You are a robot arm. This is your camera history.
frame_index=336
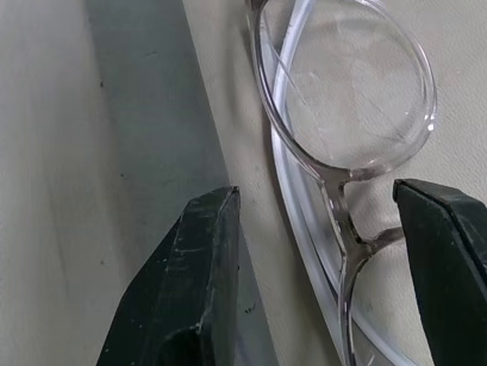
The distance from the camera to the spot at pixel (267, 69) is 127mm.
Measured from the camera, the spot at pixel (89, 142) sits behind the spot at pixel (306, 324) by 21mm.
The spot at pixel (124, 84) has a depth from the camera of 116mm.
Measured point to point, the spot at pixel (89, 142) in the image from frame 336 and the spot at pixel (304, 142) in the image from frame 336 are 63mm apart.
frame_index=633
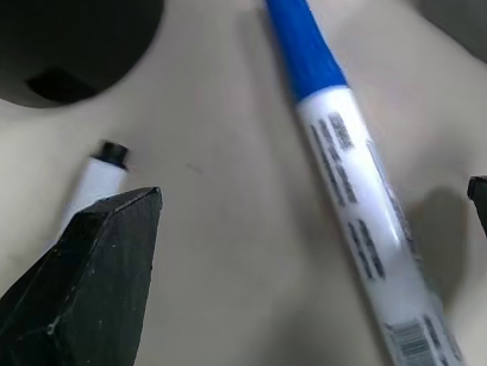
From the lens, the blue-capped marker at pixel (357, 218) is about 103mm away.
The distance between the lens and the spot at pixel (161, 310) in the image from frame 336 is 68mm.
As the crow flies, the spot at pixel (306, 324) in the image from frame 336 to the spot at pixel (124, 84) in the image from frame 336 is 75mm.
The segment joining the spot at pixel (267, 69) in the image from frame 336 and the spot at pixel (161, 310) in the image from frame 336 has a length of 79mm.
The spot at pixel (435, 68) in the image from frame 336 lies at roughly 118mm from the camera.
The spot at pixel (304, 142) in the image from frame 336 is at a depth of 124mm.
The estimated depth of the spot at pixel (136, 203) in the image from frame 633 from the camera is 91mm.
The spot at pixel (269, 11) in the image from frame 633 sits 118mm from the camera.
